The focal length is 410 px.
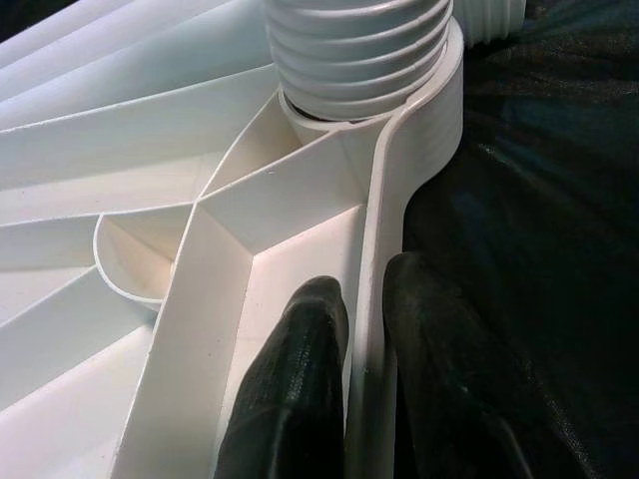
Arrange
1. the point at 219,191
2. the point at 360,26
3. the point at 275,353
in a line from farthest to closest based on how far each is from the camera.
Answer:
1. the point at 219,191
2. the point at 360,26
3. the point at 275,353

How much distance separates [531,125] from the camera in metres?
0.15

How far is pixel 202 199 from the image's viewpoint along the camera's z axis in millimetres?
144

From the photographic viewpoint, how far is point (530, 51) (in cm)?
16.6

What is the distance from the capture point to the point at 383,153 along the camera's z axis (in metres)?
0.11

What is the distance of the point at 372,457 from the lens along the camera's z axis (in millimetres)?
78

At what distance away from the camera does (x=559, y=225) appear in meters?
0.12

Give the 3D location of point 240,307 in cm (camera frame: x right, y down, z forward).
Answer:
(-3.2, 2.5, 15.3)

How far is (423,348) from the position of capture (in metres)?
0.07

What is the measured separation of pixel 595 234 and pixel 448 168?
53 millimetres

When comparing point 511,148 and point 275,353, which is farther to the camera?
point 511,148

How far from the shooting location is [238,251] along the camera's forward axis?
15.9 centimetres

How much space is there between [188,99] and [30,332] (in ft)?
0.38

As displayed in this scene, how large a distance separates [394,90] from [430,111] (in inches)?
0.52

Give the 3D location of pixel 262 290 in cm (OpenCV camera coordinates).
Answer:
(-2.4, 1.9, 15.4)

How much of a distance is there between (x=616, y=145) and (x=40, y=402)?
239mm

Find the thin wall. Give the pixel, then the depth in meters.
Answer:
[363,288], 0.091 meters

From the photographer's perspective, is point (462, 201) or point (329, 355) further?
point (462, 201)
